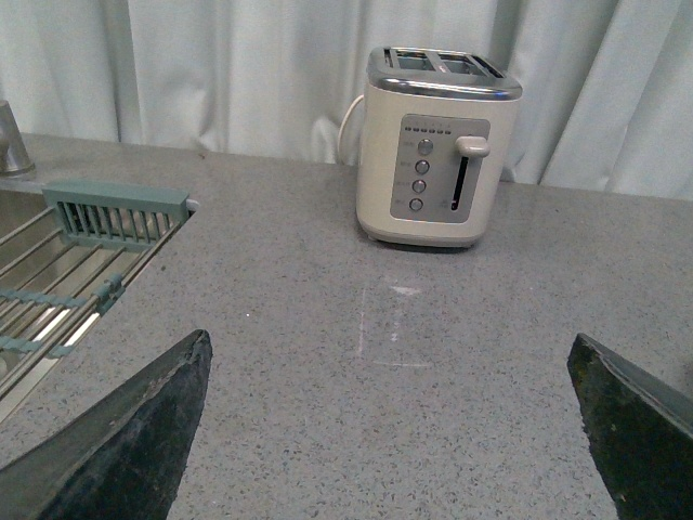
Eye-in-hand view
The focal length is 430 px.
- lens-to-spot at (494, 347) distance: 14.6 inches.
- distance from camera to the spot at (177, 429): 3.3 inches.
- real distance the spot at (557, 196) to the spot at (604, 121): 4.7 inches.
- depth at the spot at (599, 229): 22.6 inches.
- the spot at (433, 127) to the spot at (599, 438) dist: 14.3 inches.
